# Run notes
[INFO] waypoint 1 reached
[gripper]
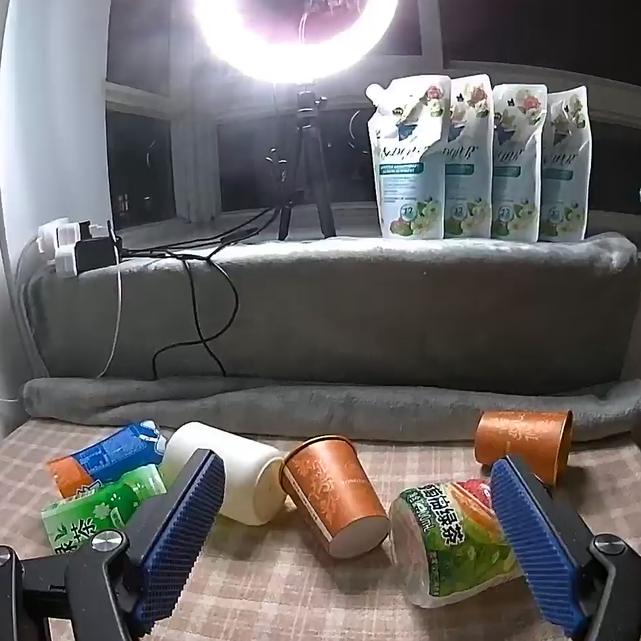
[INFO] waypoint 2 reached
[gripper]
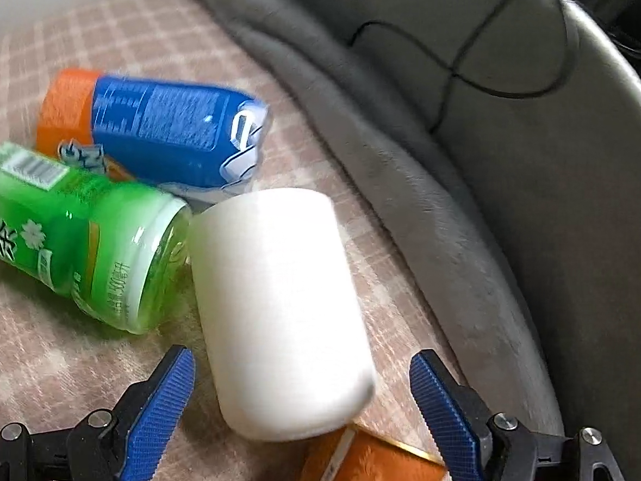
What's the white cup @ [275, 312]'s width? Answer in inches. 2.5
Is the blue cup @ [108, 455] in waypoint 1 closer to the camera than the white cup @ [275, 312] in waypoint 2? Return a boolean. false
